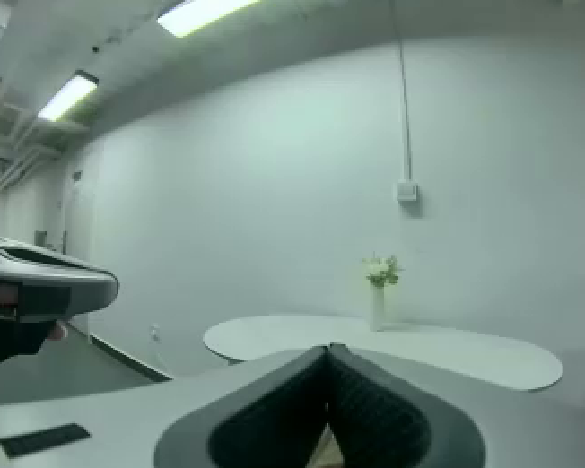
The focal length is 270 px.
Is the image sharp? No, the image looks somewhat soft and blurry.
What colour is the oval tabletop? The oval tabletop is white.
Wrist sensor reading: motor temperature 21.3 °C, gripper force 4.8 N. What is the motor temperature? The motor temperature is 21.3 °C.
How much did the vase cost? Can't tell from the photo.
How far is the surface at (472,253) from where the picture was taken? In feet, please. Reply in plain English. From the lens, the surface at (472,253) is about 3.2 ft away.
